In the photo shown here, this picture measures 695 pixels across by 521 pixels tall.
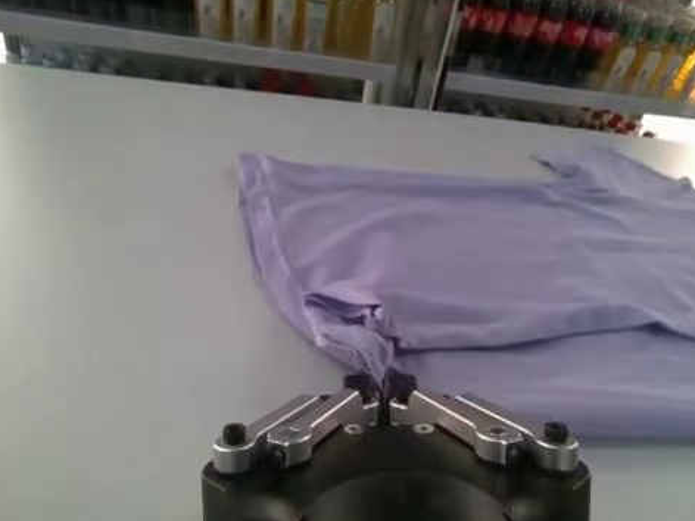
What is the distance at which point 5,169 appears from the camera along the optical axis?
358mm

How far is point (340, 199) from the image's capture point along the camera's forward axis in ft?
1.307

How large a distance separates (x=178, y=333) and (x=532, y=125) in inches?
22.64

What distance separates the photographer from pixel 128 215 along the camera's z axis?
33.9 cm

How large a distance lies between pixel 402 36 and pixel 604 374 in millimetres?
946

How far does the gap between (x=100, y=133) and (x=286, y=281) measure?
0.256 m

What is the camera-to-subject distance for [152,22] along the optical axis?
0.976 metres

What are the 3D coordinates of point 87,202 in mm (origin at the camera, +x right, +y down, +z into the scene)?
(-184, -41, 343)

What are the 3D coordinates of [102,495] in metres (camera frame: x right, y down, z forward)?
(-0.096, 0.092, 0.188)

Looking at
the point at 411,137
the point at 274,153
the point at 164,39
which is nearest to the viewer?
the point at 274,153

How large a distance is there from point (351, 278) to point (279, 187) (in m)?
0.116

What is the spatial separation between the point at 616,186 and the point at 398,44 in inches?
27.09

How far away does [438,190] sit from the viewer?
434 millimetres

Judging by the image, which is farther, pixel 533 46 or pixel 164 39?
pixel 533 46

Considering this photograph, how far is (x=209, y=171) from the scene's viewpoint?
0.409m

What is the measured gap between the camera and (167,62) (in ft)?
3.930

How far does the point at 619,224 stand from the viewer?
1.498 feet

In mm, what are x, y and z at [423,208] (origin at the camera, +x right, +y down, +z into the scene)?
(64, -44, 410)

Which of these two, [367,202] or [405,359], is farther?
[367,202]

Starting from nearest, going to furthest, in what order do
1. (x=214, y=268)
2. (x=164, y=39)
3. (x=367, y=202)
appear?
(x=214, y=268), (x=367, y=202), (x=164, y=39)

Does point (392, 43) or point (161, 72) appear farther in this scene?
point (161, 72)

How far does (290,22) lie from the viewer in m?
1.018

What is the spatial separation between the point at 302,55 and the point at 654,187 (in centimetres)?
74.8
